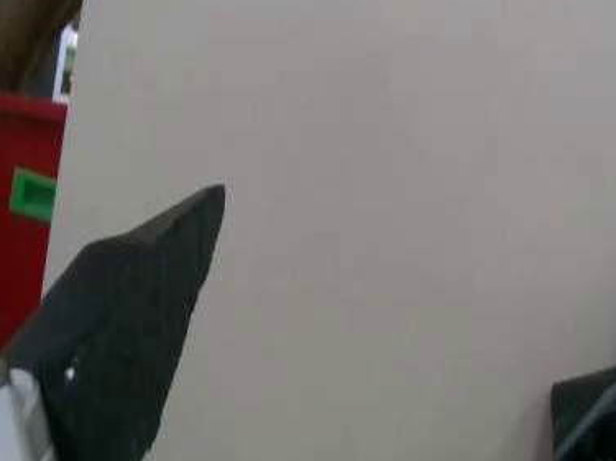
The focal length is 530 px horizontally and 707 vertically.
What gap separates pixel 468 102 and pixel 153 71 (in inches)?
11.08

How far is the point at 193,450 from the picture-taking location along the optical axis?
50.7 centimetres

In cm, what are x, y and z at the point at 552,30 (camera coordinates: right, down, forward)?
(21.9, -13.4, 44.5)

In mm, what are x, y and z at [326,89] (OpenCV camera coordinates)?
(18, -94, 475)

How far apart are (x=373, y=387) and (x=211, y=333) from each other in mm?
151

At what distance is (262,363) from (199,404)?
63mm

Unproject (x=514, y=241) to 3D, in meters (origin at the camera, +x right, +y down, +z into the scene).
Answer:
(0.187, 0.008, 0.459)

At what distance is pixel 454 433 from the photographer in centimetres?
47.3

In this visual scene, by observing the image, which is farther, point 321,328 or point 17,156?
point 17,156

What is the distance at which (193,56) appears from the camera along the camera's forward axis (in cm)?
48.9

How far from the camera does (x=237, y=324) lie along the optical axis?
1.629 feet

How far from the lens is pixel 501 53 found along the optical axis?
17.81 inches

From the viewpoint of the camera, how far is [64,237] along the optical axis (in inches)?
20.18

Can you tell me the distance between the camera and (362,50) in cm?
46.9

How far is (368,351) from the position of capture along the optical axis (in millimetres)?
481

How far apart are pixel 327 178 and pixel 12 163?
39.6 centimetres

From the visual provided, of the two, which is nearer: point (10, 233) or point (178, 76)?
point (178, 76)

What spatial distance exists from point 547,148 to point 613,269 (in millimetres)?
102

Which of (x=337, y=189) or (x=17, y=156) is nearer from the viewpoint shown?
(x=337, y=189)

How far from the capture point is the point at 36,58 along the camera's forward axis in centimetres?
85.1

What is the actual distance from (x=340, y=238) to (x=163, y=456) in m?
0.219
